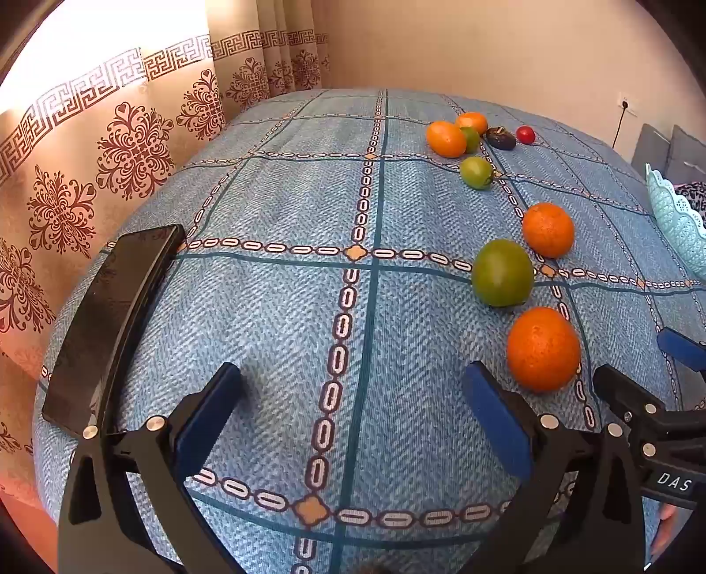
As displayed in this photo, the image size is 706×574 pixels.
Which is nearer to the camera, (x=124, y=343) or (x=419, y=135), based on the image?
(x=124, y=343)

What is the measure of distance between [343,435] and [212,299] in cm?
9.9

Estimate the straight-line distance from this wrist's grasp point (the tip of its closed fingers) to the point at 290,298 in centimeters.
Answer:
4.3

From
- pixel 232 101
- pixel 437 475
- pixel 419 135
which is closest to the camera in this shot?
pixel 437 475

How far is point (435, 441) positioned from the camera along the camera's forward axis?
9.4 centimetres

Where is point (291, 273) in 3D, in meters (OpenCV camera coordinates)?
(-0.032, -0.009, 0.148)

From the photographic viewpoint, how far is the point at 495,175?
223 millimetres

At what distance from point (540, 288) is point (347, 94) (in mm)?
456

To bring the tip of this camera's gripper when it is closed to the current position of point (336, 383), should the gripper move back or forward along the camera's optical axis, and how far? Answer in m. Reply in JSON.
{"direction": "back", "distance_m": 0.020}

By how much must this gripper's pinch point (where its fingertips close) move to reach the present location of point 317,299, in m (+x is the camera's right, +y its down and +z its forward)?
(-0.016, -0.030, 0.005)

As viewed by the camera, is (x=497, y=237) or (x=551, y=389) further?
(x=497, y=237)

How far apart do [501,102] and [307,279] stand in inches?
51.92

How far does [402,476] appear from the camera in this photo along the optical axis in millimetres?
86

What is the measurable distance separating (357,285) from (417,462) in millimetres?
90

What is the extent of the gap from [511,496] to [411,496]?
0.144 ft

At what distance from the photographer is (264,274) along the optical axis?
14.9 cm

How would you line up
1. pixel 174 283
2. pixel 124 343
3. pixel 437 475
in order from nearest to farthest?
pixel 437 475, pixel 124 343, pixel 174 283

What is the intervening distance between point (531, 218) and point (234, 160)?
0.28 metres

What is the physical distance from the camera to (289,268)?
0.497ft

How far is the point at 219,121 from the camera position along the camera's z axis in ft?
1.20

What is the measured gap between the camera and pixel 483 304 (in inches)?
5.24

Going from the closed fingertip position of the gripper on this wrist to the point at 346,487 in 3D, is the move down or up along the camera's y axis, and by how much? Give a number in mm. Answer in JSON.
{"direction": "down", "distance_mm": 41}

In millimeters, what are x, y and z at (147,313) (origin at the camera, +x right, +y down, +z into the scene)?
(-126, 15, 133)

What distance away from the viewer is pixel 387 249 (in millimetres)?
156

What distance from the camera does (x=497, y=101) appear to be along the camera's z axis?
87.3cm

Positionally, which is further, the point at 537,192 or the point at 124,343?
the point at 537,192

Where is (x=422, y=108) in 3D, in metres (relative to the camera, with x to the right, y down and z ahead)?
(0.111, -0.280, 0.342)
